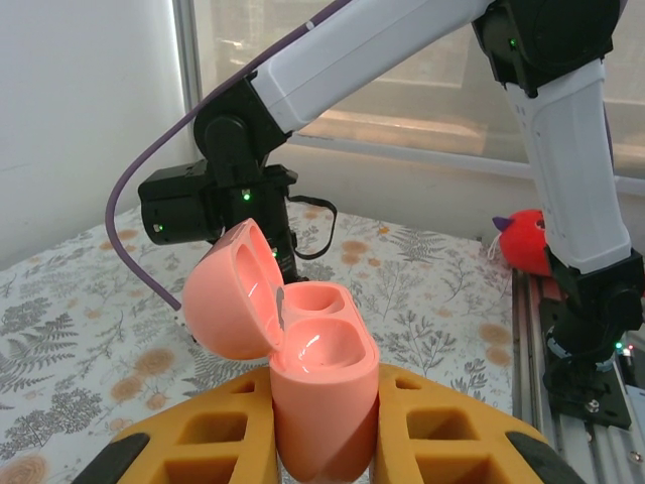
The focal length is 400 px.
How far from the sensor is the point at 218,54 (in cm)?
85.2

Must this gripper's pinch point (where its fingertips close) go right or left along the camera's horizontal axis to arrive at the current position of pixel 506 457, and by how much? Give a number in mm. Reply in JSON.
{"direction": "right", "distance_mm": 26}

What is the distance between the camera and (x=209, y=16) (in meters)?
0.820

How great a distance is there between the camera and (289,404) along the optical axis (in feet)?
0.234

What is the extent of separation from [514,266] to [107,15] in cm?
80.4

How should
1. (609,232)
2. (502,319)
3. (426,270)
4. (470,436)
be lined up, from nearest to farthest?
(470,436)
(609,232)
(502,319)
(426,270)

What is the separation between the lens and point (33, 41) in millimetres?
589

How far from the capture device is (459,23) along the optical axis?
28.5cm

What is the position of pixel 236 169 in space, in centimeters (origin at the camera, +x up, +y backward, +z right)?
(5.8, -32.1, -6.6)

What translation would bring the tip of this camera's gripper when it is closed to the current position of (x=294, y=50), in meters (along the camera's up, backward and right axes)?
(0.176, -0.198, -0.019)

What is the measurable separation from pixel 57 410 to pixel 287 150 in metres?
0.663

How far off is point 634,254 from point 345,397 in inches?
16.96

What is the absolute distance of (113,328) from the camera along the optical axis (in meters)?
0.483

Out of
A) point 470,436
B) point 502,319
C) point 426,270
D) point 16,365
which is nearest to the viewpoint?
point 470,436

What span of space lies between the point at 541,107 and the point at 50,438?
1.673 ft

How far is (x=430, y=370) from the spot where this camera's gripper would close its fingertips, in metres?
0.384

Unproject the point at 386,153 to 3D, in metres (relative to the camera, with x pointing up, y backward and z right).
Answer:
(0.181, -0.812, 0.140)

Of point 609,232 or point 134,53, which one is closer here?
point 609,232

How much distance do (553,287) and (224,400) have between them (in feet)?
2.078

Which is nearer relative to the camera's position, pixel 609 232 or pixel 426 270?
pixel 609 232

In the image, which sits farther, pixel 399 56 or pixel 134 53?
pixel 134 53

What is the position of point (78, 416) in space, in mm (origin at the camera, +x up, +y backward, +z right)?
(-167, -375, -229)

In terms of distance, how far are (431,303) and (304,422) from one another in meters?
0.509

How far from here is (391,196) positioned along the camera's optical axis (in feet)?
2.802

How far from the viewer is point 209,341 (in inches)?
2.89

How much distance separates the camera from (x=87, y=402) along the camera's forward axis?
389mm

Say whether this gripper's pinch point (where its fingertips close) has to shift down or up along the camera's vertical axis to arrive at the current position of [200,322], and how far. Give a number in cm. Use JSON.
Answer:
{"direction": "up", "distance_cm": 2.1}
